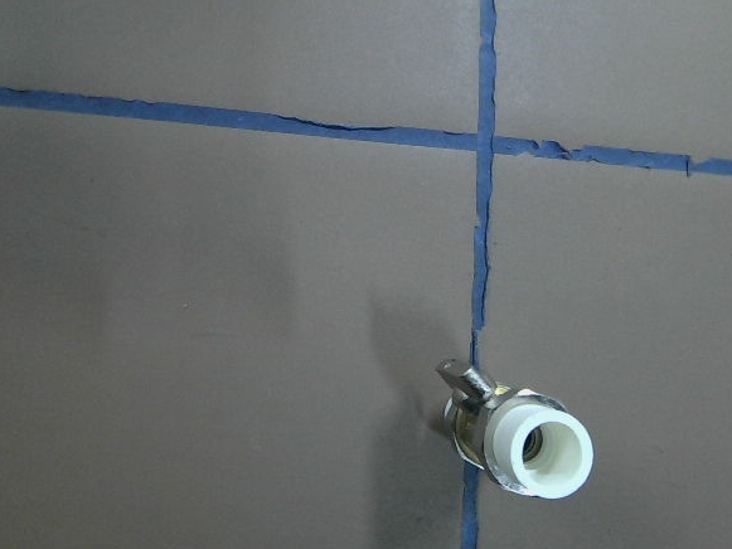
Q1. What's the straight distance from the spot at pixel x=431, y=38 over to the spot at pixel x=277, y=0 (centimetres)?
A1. 9

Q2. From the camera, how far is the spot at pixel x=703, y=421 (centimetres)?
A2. 33

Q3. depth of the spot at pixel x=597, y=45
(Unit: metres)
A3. 0.34

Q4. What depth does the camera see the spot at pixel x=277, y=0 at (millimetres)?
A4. 320

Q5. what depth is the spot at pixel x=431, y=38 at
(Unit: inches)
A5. 13

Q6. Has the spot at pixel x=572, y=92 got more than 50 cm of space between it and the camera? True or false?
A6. false

